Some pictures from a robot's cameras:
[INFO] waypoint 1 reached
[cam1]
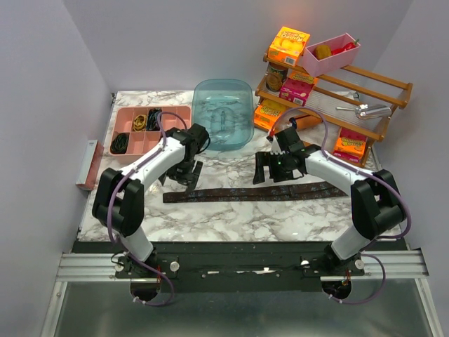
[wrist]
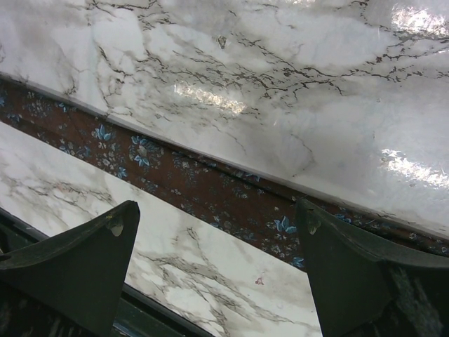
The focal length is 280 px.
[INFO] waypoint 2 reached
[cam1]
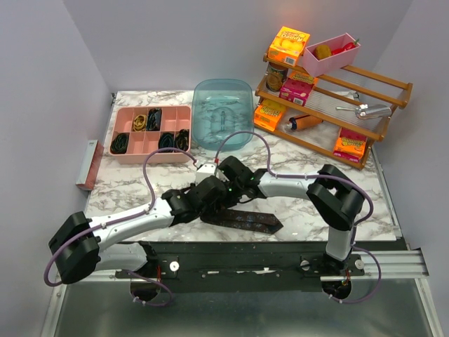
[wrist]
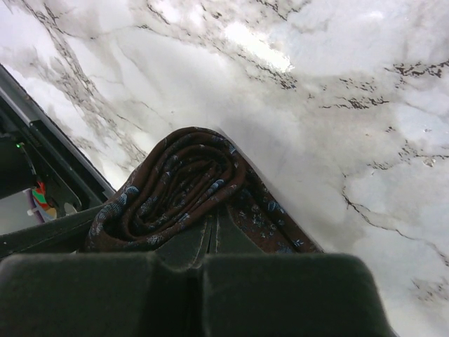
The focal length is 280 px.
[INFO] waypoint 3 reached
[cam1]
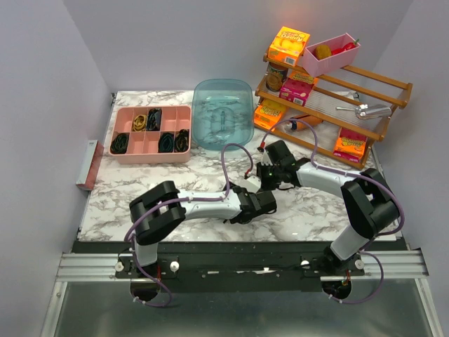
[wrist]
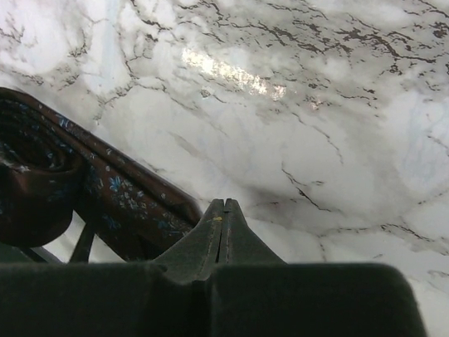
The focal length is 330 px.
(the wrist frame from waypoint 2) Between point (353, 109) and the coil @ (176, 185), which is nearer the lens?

Point (353, 109)

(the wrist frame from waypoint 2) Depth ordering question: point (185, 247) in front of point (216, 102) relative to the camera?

Yes

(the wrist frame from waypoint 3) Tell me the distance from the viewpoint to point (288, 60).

About 128 mm

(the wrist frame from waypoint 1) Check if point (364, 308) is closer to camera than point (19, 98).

Yes

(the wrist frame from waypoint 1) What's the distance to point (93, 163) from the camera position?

About 239 mm

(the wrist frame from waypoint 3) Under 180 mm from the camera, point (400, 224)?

Yes

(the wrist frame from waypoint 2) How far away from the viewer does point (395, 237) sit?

About 119 mm

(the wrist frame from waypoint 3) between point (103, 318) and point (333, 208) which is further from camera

Point (333, 208)

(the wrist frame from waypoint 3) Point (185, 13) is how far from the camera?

About 142 mm

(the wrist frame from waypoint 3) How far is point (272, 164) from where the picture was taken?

About 151 mm

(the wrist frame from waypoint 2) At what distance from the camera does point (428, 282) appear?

About 118 mm

